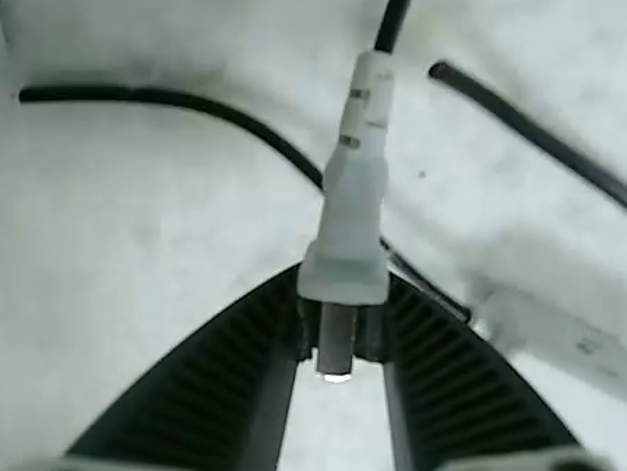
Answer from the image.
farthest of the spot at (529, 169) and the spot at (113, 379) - the spot at (113, 379)
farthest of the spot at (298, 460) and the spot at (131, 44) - the spot at (298, 460)
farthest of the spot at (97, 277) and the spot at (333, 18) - the spot at (97, 277)
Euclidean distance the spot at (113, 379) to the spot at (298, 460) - 6.8 centimeters
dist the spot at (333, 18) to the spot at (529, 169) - 6.4 centimeters
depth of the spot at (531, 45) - 14.5 centimeters
